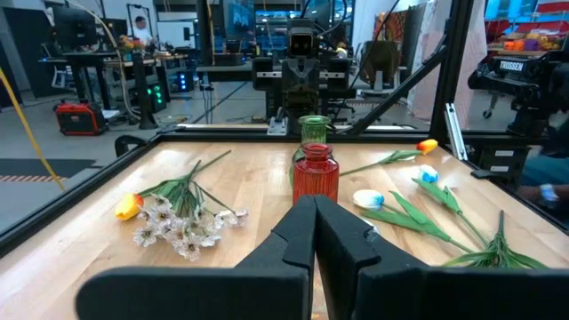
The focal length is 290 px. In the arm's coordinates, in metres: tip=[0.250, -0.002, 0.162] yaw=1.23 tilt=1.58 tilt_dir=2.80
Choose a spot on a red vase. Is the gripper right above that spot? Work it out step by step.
Red vase: pixel (316, 169)
Spot straight below the gripper: below the picture
Gap right in the picture: about 0.023 m
Gap up in the picture: about 0.198 m
Picture right, in the arm's axes = (cos(yaw), sin(yaw)) = (cos(1.23), sin(1.23)) = (0.334, 0.942)
Picture up, in the arm's axes = (-sin(yaw), cos(yaw)) = (-0.942, 0.334)
Move = gap right * picture right + gap up * picture up = 0.023 * (0.334, 0.942) + 0.198 * (-0.942, 0.334) = (-0.179, 0.088) m
Target = tip + move = (0.250, -0.002) + (-0.179, 0.088) = (0.071, 0.086) m
Distance to move = sqrt((-0.179)^2 + 0.088^2) = 0.199 m
Lined up (within 0.02 m)? 0.199 >= 0.02, so no
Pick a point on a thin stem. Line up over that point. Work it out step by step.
Thin stem: pixel (451, 241)
Spot straight below the gripper: below the picture
Gap right in the picture: about 0.200 m
Gap up in the picture: about 0.214 m
Picture right, in the arm's axes = (cos(yaw), sin(yaw)) = (cos(1.23), sin(1.23)) = (0.334, 0.942)
Picture up, in the arm's axes = (-sin(yaw), cos(yaw)) = (-0.942, 0.334)
Move = gap right * picture right + gap up * picture up = 0.200 * (0.334, 0.942) + 0.214 * (-0.942, 0.334) = (-0.135, 0.260) m
Target = tip + move = (0.250, -0.002) + (-0.135, 0.260) = (0.115, 0.258) m
Distance to move = sqrt((-0.135)^2 + 0.260^2) = 0.293 m
Already lined up (within 0.02 m)? 0.293 >= 0.02, so no
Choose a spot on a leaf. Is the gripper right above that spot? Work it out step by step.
Leaf: pixel (478, 256)
Spot straight below the gripper: below the picture
Gap right in the picture: about 0.204 m
Gap up in the picture: about 0.169 m
Picture right, in the arm's axes = (cos(yaw), sin(yaw)) = (cos(1.23), sin(1.23)) = (0.334, 0.942)
Picture up, in the arm's axes = (-sin(yaw), cos(yaw)) = (-0.942, 0.334)
Move = gap right * picture right + gap up * picture up = 0.204 * (0.334, 0.942) + 0.169 * (-0.942, 0.334) = (-0.091, 0.249) m
Target = tip + move = (0.250, -0.002) + (-0.091, 0.249) = (0.159, 0.247) m
Distance to move = sqrt((-0.091)^2 + 0.249^2) = 0.265 m
Lined up (within 0.02 m)? 0.265 >= 0.02, so no
